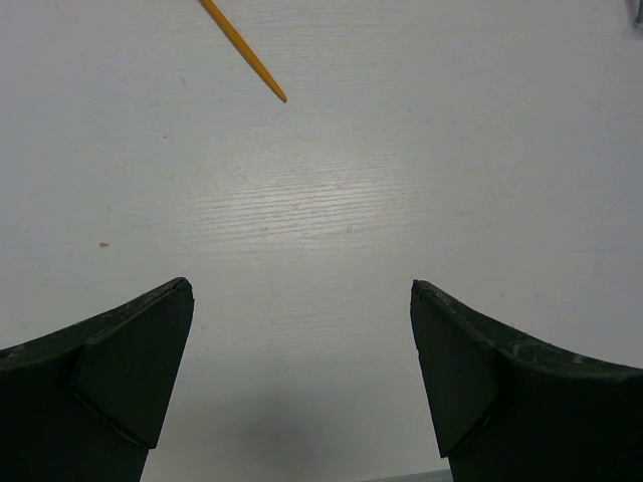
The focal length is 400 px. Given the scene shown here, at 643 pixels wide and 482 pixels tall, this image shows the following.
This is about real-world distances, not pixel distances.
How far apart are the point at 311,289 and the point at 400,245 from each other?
8.4cm

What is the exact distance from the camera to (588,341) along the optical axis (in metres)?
0.340

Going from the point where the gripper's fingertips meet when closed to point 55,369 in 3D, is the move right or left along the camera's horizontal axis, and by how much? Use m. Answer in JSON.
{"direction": "left", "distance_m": 0.043}

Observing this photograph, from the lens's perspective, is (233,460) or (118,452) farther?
(233,460)

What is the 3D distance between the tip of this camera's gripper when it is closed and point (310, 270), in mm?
178

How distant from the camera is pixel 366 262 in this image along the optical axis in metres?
0.332

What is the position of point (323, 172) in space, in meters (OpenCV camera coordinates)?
(0.008, -0.062, 0.337)

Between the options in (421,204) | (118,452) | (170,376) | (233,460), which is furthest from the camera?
(421,204)

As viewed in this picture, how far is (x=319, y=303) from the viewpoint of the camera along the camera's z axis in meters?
0.325

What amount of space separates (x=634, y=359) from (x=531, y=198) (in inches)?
6.53

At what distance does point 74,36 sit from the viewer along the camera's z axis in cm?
33.3

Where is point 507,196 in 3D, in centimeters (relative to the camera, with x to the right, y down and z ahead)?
(17.3, -4.3, 34.9)

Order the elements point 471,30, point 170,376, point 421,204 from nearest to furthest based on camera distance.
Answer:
point 170,376
point 421,204
point 471,30

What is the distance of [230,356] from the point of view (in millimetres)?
314

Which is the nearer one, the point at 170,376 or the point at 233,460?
the point at 170,376

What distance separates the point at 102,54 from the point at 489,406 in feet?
1.265

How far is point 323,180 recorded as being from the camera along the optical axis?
0.337 meters

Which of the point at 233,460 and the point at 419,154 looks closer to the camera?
the point at 233,460

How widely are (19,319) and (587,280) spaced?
47.5 centimetres

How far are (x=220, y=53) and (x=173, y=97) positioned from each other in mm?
57

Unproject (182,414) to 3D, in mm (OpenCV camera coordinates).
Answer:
(-103, 133, 307)

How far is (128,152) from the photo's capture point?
12.81 inches

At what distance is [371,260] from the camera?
0.332 meters

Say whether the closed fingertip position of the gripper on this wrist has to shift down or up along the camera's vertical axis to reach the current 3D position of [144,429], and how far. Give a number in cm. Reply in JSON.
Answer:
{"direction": "down", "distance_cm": 3.5}

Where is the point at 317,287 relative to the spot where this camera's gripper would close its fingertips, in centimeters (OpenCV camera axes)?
(0.9, 1.9, 17.7)

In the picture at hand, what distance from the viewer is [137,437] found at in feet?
0.343

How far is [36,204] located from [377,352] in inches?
11.87
